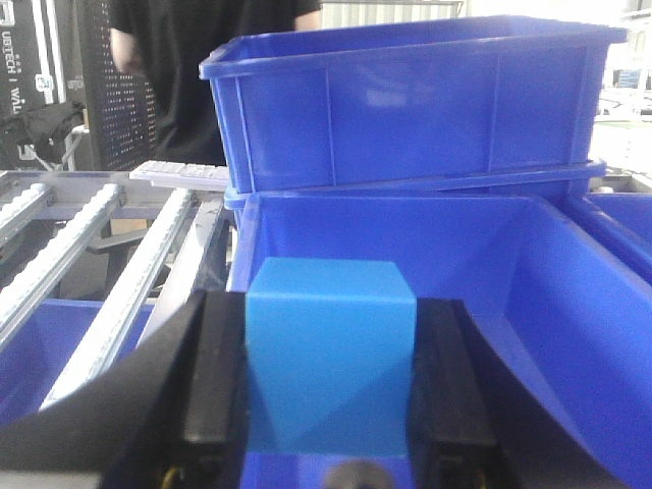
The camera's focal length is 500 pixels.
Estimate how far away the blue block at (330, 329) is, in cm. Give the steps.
True span ≈ 4.5 cm
Endpoints: (326, 455), (333, 259)
Span in the image = √((333 − 326)² + (455 − 259)²) = 196 px
Distance from the camera = focal length × true span ÷ span in the image = 500 × 4.5 ÷ 196 = 11.5 cm
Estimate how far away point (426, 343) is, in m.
0.099
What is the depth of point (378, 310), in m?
0.102
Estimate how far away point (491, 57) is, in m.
0.560
